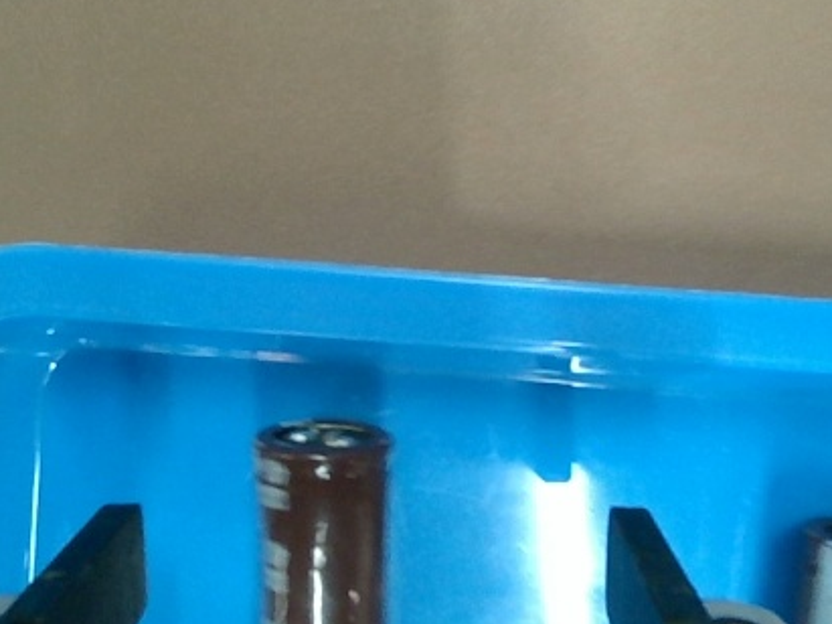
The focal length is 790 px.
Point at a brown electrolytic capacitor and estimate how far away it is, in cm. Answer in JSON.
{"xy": [322, 572], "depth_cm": 14.7}
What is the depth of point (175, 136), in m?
0.183
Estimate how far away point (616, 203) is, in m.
0.183
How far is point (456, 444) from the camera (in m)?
0.181
